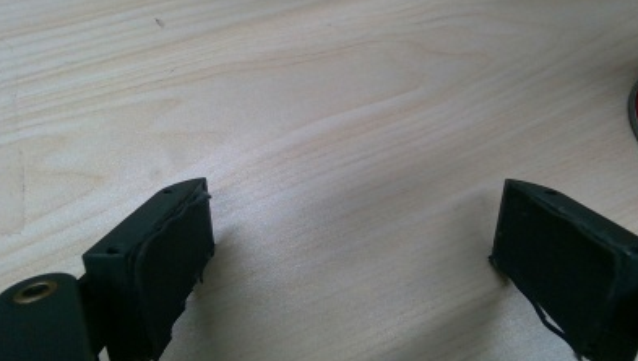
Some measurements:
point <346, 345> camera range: 9.0 centimetres
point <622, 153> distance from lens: 11.6 centimetres
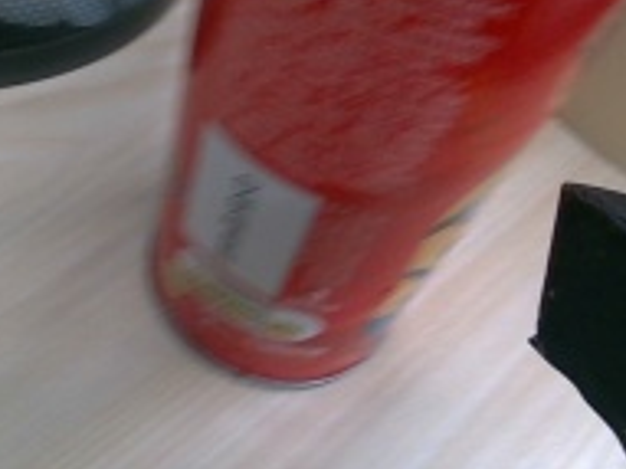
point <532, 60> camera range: 9.7 centimetres
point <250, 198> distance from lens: 12.3 centimetres
